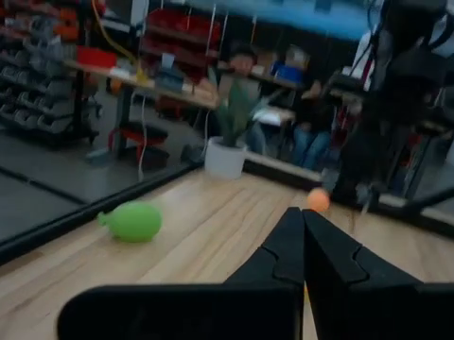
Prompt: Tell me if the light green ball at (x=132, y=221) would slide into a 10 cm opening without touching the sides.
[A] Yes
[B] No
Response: [A] Yes

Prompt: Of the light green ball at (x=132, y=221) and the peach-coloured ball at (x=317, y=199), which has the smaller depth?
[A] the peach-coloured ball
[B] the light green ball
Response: [B] the light green ball

